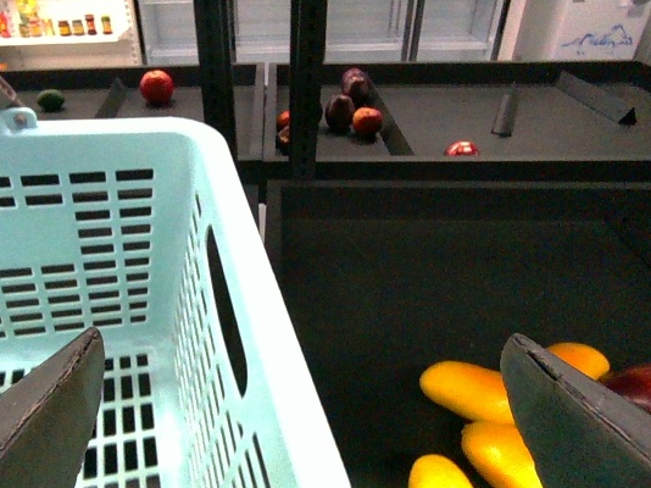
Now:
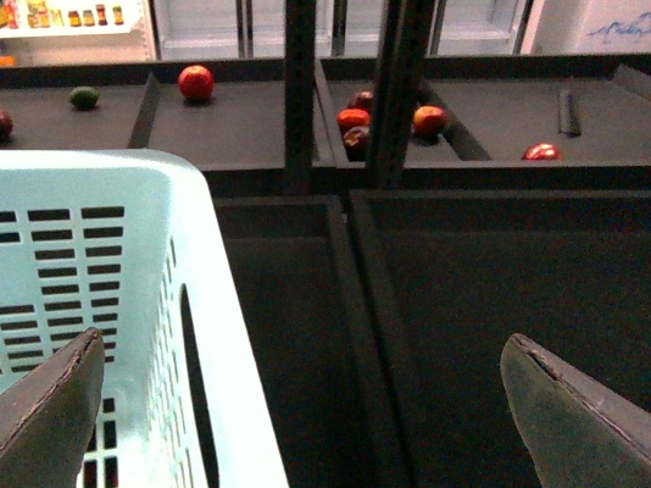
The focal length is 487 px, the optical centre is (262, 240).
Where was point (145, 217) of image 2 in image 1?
[172, 179]
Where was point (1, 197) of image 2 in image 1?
[47, 161]
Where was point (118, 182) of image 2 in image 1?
[148, 149]
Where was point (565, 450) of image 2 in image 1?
on the gripper
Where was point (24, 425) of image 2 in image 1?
on the gripper
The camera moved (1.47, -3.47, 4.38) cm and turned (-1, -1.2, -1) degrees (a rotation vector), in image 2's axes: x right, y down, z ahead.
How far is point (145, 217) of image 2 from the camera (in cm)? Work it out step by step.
Match in image 1: (172, 179)
Lens distortion: small
Corrected for the turn = (172, 179) rotated by (1, 1.2, 1) degrees = (183, 169)
Parallax in y = 169 - 217 = -48 px
Pixels from centre = 169 - 240 = -71 px
Depth = (focal length * move down - pixels from centre * move ahead) / parallax = (487 * (-3.47) - (-71) * 4.38) / (-48) = (-1689.89 - (-310.98)) / (-48) = -1378.91 / (-48) = 28.7 cm
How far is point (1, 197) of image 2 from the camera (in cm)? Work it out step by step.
Match in image 1: (47, 161)
Lens distortion: small
Corrected for the turn = (47, 161) rotated by (1, 1.2, 1) degrees = (60, 149)
Parallax in x = 60 - 1 = 59 px
Pixels from centre = 60 - 262 = -202 px
Depth = (focal length * move right - pixels from centre * move ahead) / parallax = (487 * 1.47 - (-202) * 4.38) / 59 = (715.89 - (-884.76)) / 59 = 1600.65 / 59 = 27.1 cm
